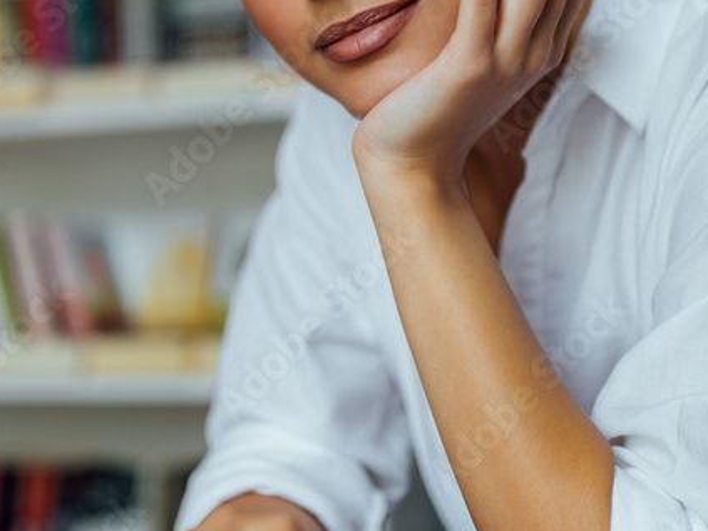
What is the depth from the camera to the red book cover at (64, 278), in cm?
210.5
